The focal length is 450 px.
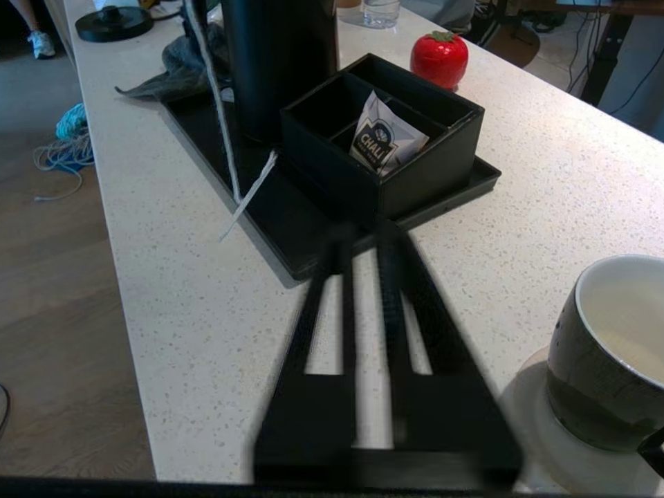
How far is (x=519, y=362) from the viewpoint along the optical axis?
32.0 cm

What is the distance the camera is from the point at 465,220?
1.404ft

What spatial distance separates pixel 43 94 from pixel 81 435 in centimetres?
216.8

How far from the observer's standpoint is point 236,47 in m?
0.461

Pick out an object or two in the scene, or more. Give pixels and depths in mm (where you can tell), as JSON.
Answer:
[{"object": "organiser", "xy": [431, 172], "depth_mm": 399}, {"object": "black tray", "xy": [272, 220], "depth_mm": 429}, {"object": "counter", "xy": [577, 194], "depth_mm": 449}, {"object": "thin white string", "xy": [218, 103]}, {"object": "kettle", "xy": [279, 61], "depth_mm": 452}, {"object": "cup", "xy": [660, 346], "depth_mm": 269}]

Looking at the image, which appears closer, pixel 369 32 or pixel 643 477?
pixel 643 477

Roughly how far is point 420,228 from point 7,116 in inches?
108.02

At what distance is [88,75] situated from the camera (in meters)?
0.683

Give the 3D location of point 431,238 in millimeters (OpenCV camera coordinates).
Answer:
(92, -9, 413)

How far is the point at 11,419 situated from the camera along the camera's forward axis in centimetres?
117.3

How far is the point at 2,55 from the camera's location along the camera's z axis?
297.4 centimetres

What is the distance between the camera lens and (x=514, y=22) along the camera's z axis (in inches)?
48.01

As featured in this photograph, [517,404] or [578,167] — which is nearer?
[517,404]

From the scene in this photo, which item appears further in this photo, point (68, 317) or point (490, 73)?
point (68, 317)

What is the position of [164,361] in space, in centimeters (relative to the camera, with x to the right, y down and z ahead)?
(-12.2, 8.2, 32.7)

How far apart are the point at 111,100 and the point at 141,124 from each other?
0.296ft

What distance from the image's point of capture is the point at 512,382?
0.309 metres

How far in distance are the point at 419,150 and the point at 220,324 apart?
8.51 inches
